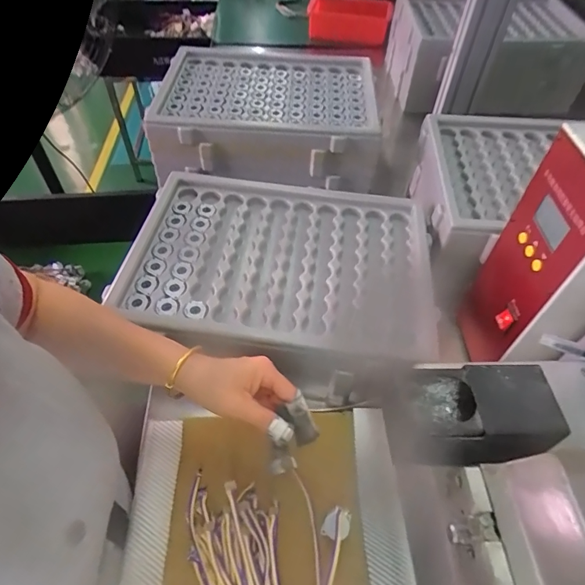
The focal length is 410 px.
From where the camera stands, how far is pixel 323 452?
45.9cm

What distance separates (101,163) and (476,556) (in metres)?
2.478

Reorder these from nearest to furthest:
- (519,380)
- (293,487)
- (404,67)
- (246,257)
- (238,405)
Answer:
(519,380), (238,405), (293,487), (246,257), (404,67)

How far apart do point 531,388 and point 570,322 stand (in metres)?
0.165

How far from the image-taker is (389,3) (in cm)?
111.1

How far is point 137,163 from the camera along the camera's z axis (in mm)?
2119

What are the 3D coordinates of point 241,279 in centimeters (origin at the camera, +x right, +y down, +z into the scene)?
(-6.7, -1.7, 54.6)

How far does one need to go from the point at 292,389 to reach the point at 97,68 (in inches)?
77.86

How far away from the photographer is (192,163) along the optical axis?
0.734 m

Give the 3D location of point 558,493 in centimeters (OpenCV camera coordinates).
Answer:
(15.8, 11.9, 24.6)

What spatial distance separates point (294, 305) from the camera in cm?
52.9

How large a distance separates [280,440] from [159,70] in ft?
5.613

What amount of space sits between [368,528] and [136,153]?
2137mm

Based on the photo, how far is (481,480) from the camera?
266 mm

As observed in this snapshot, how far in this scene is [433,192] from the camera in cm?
65.3

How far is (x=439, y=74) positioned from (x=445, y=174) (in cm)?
57.9

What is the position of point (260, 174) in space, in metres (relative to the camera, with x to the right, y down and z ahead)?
(-0.058, -0.213, 0.746)

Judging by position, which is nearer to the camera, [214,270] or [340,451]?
[340,451]

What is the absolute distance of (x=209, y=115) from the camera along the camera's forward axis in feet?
2.353

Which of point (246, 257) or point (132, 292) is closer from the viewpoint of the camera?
point (132, 292)

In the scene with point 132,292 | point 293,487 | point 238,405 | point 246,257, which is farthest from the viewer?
point 246,257

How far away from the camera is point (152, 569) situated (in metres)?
0.387
